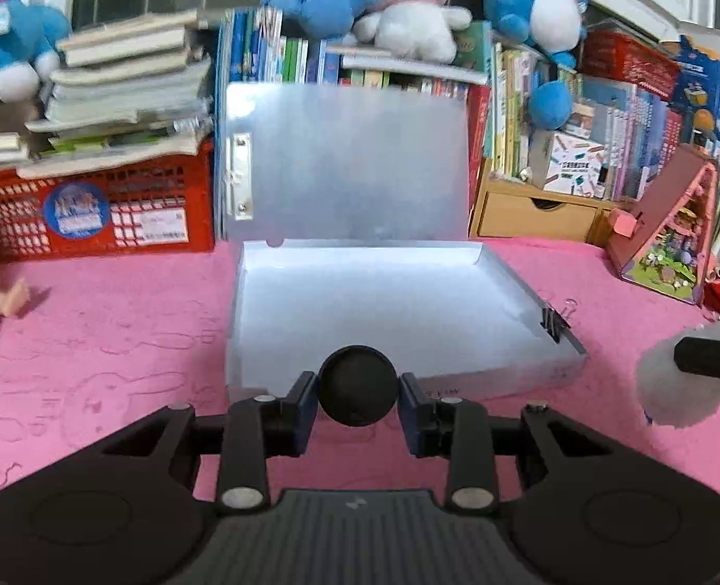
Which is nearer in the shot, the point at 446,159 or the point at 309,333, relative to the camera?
the point at 309,333

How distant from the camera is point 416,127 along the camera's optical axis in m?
0.465

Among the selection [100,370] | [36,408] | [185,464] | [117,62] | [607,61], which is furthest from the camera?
[607,61]

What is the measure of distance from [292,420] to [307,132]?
39.5 centimetres

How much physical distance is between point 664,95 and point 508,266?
0.577 metres

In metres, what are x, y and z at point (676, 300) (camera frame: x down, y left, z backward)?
(0.014, -0.526, -0.491)

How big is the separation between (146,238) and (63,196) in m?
0.133

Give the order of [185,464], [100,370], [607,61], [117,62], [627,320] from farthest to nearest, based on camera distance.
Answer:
[607,61], [627,320], [117,62], [100,370], [185,464]

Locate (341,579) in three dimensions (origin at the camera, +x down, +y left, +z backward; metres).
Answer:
(0.039, 0.002, -0.043)

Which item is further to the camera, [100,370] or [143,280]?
[143,280]

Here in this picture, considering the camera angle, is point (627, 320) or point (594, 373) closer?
point (594, 373)

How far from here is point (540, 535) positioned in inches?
1.86

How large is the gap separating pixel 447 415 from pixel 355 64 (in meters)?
0.452

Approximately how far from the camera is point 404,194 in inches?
19.07

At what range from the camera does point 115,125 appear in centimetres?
32.8

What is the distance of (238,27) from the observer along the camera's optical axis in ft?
1.146

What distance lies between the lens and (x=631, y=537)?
1.63 inches

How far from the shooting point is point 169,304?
35.7 centimetres

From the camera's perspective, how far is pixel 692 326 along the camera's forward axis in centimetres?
42.6

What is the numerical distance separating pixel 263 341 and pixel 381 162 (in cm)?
26.9

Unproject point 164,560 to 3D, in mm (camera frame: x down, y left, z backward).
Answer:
(39, 28, -41)

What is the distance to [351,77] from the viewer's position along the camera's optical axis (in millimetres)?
447

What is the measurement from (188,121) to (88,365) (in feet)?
0.831
